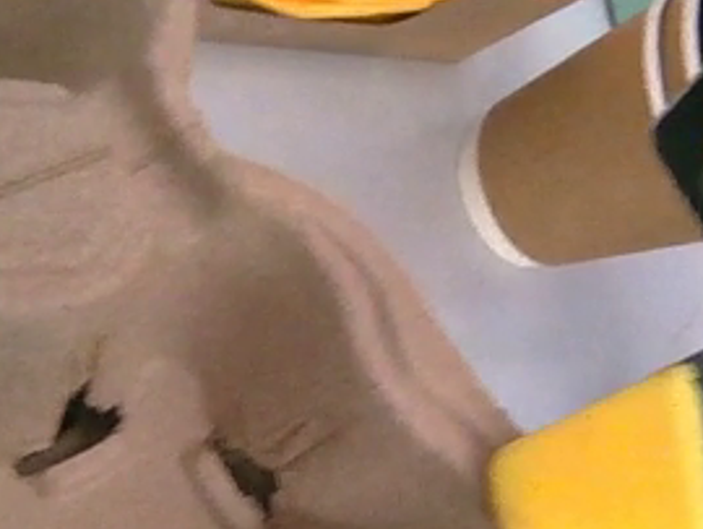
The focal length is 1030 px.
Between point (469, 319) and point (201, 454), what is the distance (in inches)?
7.70

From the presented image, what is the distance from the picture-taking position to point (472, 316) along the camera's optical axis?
36.7 cm

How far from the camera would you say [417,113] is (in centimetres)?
37.3

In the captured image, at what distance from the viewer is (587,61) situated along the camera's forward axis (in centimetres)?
33.9

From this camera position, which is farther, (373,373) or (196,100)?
(196,100)

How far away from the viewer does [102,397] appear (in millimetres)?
178

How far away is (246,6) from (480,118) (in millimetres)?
127

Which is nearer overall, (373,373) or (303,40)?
(373,373)

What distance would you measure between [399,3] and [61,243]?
0.593 feet

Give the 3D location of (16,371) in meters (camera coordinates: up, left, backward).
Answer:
(-0.017, 0.052, -0.162)

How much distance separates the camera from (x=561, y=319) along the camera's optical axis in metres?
0.403

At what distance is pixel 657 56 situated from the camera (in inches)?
12.21

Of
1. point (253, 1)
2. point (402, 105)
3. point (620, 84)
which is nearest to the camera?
point (253, 1)

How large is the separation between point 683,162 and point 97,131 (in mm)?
131

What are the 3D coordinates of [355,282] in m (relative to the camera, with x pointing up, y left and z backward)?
(-0.003, -0.001, -0.172)

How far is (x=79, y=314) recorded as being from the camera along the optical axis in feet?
0.554

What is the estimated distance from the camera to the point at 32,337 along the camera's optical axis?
161 millimetres

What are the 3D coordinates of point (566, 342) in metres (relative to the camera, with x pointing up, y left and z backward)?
(-0.031, -0.085, -0.402)

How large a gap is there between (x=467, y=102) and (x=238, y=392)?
236 mm

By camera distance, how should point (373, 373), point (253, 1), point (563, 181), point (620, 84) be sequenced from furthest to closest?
point (563, 181)
point (620, 84)
point (253, 1)
point (373, 373)

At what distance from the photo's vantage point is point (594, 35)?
469 mm

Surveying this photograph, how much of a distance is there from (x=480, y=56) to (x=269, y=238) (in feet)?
0.806

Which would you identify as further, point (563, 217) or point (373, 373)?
point (563, 217)
